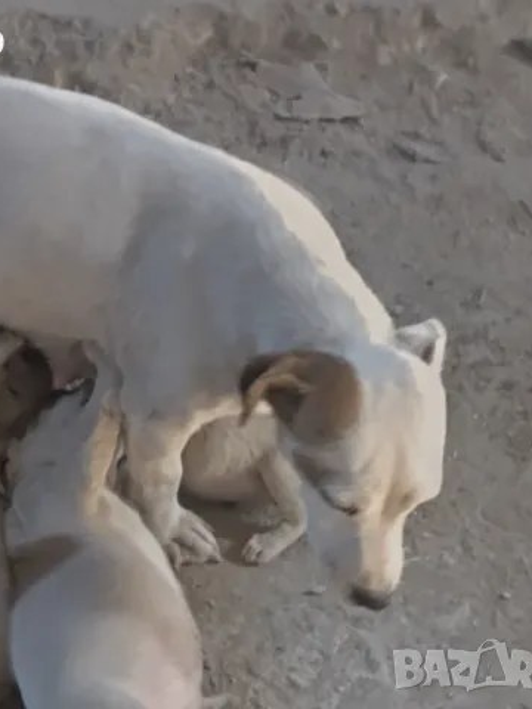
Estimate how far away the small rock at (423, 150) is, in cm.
294.3
